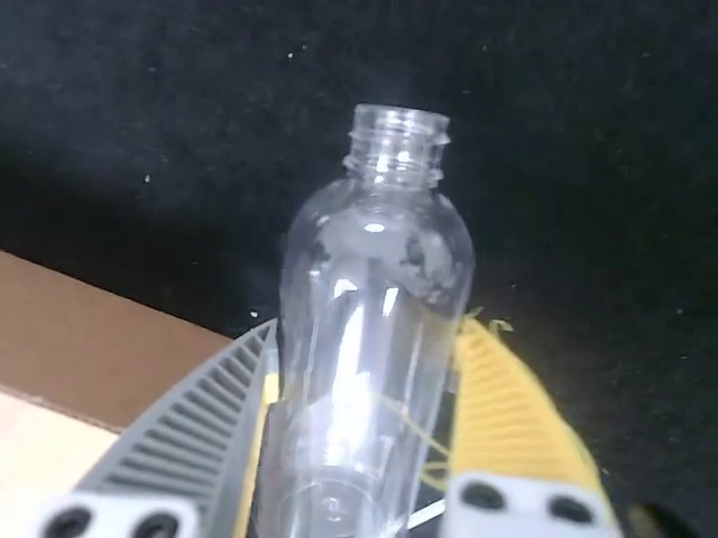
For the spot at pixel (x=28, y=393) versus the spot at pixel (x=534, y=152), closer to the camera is the spot at pixel (x=28, y=393).
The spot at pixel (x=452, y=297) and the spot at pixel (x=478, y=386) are 21 millimetres apart.
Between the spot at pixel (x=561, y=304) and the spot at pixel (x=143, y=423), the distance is 108 millimetres.
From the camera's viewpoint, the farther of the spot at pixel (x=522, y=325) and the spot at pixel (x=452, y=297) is the spot at pixel (x=522, y=325).
